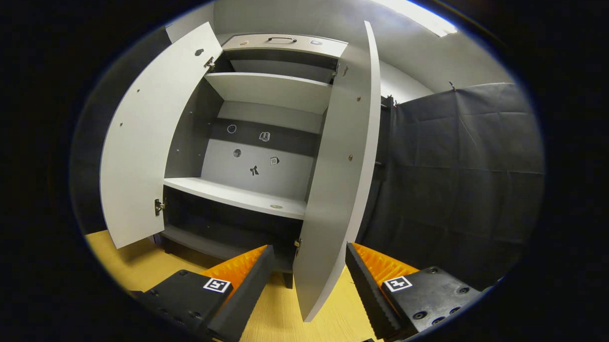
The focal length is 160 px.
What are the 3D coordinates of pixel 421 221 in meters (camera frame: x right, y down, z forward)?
(0.715, 0.349, 0.733)

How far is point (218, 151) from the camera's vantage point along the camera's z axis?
24.79 inches

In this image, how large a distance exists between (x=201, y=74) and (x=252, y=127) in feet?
1.15

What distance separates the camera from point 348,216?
16.6 cm

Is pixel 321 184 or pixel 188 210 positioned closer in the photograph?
pixel 321 184

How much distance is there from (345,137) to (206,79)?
58.3cm

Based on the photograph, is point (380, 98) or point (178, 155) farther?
point (178, 155)

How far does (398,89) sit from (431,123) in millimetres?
1081

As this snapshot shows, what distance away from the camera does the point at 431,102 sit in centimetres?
78.7

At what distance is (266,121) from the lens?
0.65 m

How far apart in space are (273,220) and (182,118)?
0.61 metres

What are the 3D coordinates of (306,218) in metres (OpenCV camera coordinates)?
(0.005, 0.140, 0.397)

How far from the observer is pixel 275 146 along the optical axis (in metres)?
0.66

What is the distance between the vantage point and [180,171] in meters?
0.45

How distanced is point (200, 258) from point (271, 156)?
0.59m

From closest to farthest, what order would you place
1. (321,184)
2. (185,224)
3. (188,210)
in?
(321,184)
(185,224)
(188,210)

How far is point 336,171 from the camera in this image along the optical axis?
243 mm

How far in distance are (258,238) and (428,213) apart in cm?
95.2

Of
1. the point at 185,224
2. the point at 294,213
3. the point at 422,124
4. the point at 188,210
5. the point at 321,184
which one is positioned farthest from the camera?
the point at 422,124

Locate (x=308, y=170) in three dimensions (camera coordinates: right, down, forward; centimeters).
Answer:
(1.7, -0.1, 67.5)

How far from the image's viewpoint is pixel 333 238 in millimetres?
187

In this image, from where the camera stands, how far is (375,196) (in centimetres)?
102.6

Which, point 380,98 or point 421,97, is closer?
point 380,98
